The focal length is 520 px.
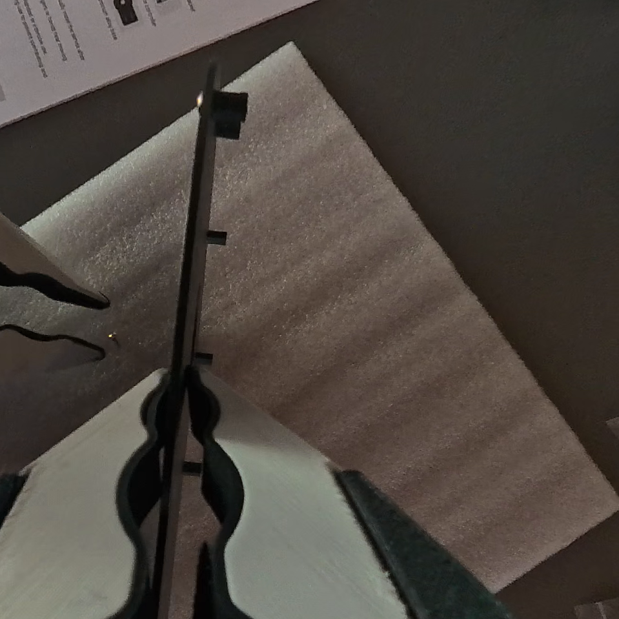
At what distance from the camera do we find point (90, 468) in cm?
8.6

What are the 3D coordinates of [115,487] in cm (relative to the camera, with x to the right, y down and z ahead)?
(-3.4, 3.1, 8.2)

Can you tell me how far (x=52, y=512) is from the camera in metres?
0.074

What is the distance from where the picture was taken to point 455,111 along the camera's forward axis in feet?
1.031

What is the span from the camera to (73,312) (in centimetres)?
24.7

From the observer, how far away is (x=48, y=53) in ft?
0.921

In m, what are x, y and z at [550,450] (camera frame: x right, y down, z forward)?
(0.112, 0.074, 0.280)

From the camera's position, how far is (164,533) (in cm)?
12.5

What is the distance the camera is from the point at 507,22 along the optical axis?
1.085ft

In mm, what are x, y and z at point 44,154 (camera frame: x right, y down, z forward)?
(-140, -78, 268)

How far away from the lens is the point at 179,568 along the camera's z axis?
0.226m

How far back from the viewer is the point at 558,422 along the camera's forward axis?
28.4cm
